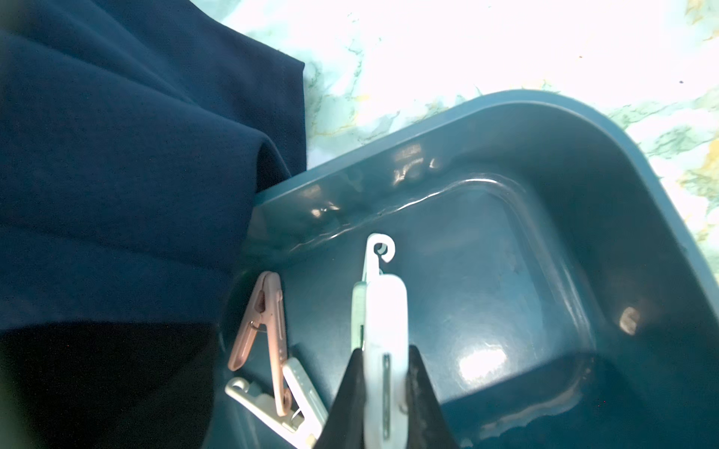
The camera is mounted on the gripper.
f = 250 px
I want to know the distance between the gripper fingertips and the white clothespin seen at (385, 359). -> The distance separating the white clothespin seen at (385, 359) from the fingertips is 2.1 centimetres.
